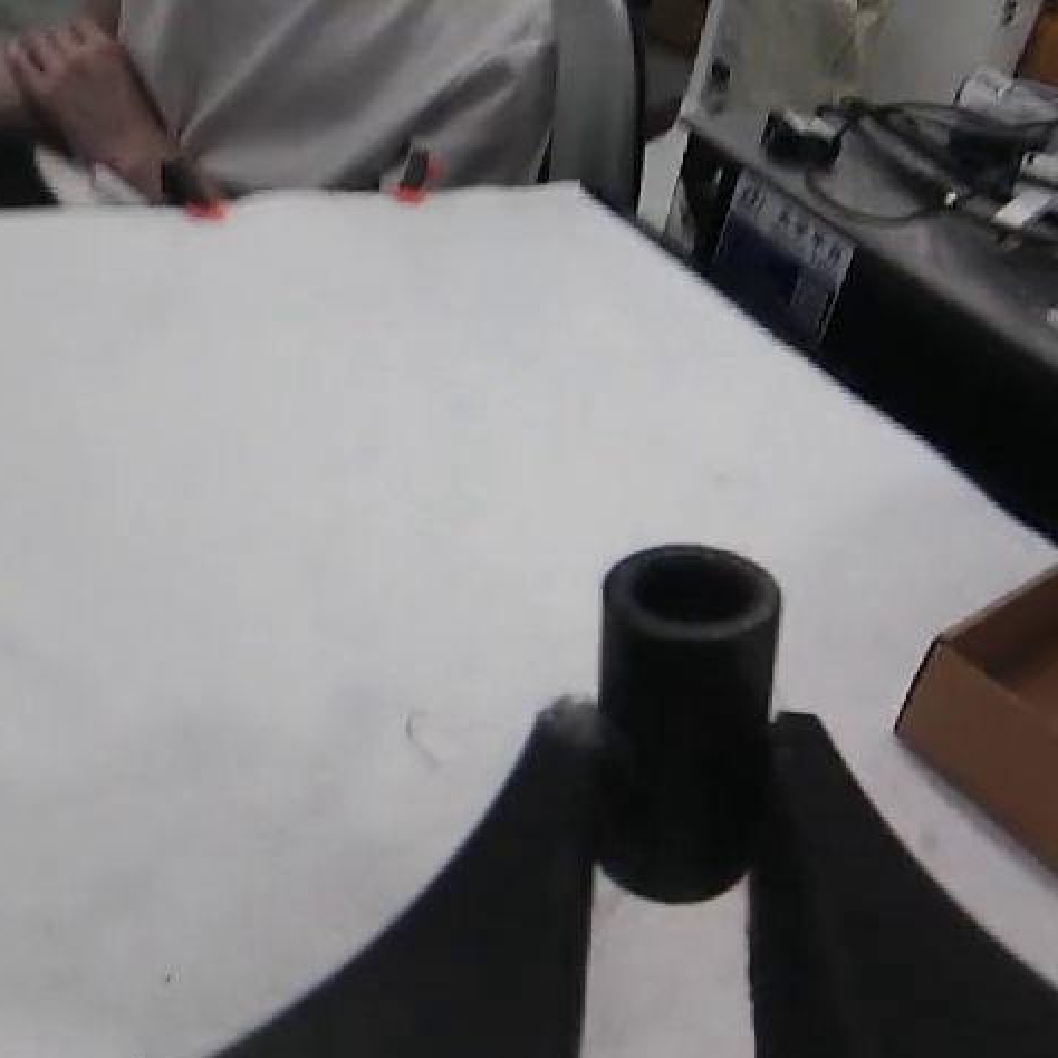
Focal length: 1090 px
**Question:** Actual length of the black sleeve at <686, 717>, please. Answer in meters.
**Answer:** 0.037 meters

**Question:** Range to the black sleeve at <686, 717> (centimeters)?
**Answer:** 10.4 centimeters

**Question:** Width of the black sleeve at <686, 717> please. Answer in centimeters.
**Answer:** 1.7 centimeters

